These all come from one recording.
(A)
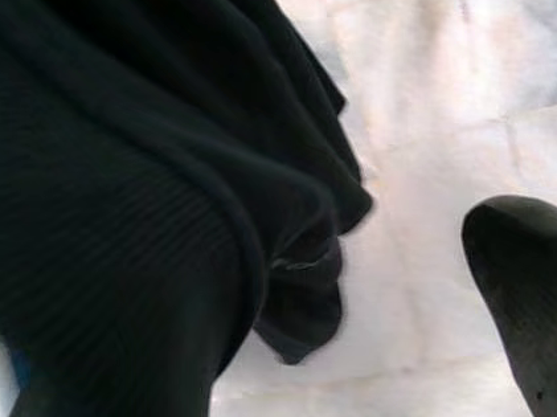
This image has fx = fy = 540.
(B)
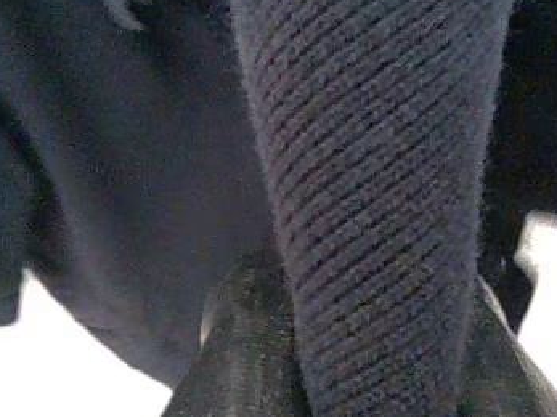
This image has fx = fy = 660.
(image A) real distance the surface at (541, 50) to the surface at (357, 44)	27 centimetres
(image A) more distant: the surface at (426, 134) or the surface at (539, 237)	the surface at (426, 134)
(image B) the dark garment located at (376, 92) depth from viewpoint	6 centimetres
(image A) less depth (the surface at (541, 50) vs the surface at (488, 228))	the surface at (488, 228)
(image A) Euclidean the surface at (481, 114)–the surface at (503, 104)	3 centimetres
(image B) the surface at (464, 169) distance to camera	6 centimetres
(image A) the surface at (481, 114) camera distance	77 centimetres
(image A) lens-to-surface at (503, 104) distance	77 centimetres
